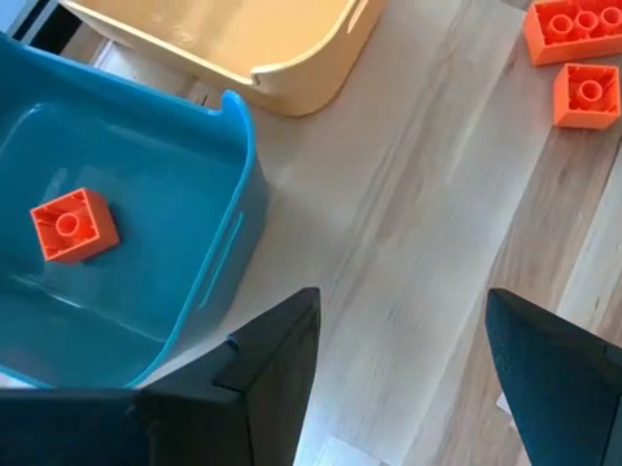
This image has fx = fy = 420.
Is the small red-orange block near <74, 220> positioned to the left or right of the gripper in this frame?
left

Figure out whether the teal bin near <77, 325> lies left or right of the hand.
left

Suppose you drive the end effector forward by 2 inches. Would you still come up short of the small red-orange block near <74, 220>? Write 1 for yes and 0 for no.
1

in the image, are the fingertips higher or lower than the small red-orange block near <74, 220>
lower

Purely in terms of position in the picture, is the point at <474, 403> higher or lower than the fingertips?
lower

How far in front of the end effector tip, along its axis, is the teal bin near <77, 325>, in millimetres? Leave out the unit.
108

